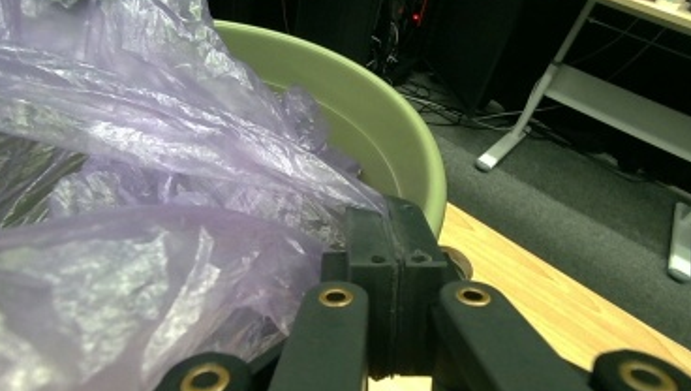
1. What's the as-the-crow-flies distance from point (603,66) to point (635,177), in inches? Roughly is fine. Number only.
21
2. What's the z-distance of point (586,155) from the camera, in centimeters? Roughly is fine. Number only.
191
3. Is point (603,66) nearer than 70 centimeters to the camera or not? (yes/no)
no
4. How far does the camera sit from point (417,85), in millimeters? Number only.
2074
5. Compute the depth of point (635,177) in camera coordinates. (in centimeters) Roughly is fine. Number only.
185
